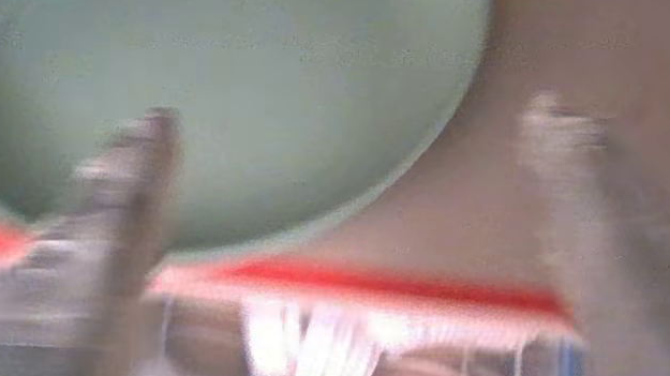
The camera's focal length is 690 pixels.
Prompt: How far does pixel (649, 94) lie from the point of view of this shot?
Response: Roughly 9.5 in

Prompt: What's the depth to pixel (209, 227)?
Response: Roughly 9.3 in

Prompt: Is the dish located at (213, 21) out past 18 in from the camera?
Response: No

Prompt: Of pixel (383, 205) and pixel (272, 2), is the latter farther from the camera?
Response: Yes

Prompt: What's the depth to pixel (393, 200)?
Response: Roughly 9.2 in

